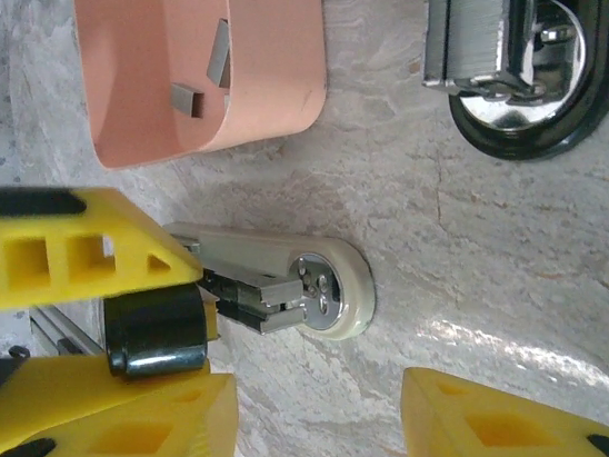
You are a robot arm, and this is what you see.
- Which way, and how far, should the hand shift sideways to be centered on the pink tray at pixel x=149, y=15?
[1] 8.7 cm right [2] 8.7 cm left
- [2]
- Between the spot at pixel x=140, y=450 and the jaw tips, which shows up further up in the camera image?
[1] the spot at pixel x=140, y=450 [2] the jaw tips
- [2]
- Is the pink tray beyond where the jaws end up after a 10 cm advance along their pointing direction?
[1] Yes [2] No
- [1]
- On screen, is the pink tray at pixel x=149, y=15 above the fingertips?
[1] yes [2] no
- [1]
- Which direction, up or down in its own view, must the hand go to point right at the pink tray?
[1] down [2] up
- [2]
